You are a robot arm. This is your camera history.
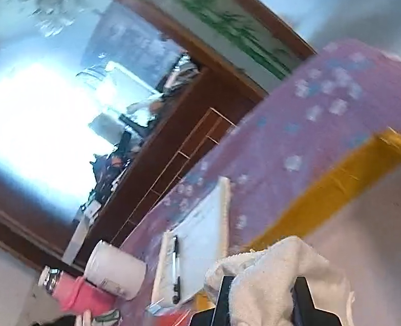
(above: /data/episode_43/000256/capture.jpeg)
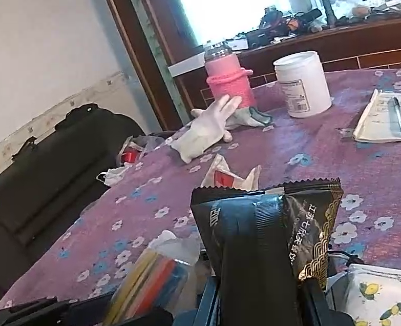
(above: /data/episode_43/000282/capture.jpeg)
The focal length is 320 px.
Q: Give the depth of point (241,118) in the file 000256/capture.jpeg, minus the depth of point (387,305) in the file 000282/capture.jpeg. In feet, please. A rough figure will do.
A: 3 feet
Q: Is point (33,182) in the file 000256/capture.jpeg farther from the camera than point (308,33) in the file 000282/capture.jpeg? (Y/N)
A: Y
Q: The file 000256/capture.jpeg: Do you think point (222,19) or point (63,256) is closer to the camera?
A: point (222,19)
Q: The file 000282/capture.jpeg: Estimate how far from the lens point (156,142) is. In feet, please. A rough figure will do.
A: 4 feet
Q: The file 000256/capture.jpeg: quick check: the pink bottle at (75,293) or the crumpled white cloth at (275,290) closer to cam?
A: the crumpled white cloth
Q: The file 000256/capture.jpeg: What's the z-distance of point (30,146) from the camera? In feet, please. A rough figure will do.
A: 5 feet
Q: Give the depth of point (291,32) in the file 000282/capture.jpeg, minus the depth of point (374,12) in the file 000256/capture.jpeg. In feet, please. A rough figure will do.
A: -3 feet
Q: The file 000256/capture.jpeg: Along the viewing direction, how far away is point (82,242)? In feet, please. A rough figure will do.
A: 5 feet
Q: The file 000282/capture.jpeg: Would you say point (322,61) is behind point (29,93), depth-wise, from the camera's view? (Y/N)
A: N
